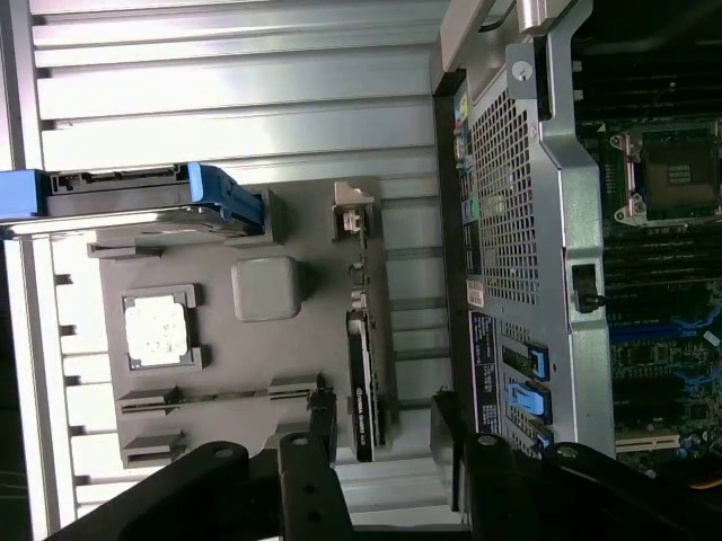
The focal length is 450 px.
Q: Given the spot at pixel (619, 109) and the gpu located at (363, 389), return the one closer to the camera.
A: The gpu located at (363, 389) is in front.
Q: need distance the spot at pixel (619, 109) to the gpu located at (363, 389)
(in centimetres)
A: About 27.9 cm apart.
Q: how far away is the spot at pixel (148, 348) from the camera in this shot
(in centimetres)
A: The spot at pixel (148, 348) sits about 32.2 cm away.
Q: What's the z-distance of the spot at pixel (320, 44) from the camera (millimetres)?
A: 342 mm or so.
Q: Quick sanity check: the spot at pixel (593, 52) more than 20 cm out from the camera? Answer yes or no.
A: yes
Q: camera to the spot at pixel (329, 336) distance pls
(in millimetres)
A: 344 mm or so.
